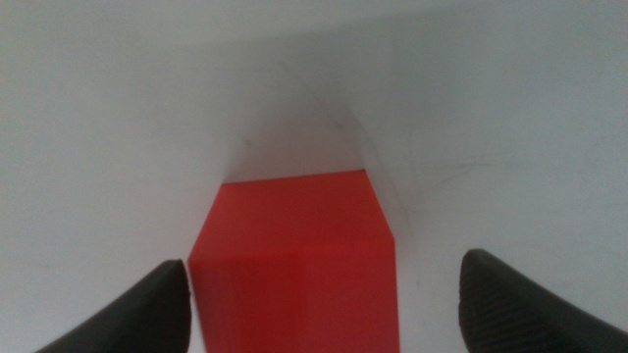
Okay, the surface at (573,123) versus the red cube near (294,257): which one's closer to the camera?

The red cube near (294,257).

In the actual world, the red cube near (294,257) is how far from the surface at (163,219)?

About 6.9 cm.

What distance is there between the surface at (573,123) and the surface at (468,70)?

About 4.2 cm.

depth from camera for the surface at (196,70)

About 13.9 cm.

